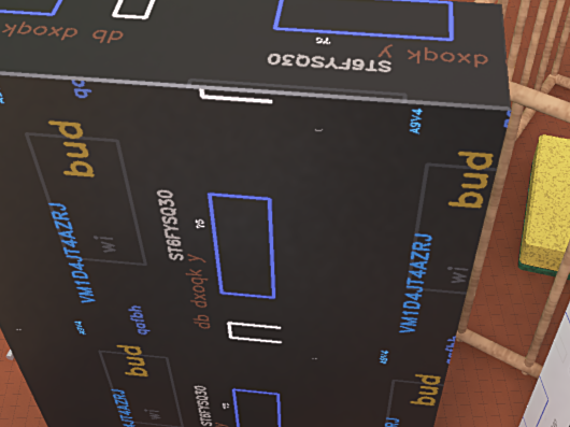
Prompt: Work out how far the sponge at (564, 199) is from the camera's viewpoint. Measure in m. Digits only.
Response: 0.588

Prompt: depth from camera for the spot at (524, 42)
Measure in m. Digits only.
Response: 0.764

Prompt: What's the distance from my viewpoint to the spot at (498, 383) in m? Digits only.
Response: 0.525

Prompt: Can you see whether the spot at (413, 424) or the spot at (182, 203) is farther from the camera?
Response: spot at (413, 424)

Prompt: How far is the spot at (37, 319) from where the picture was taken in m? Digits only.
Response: 0.374

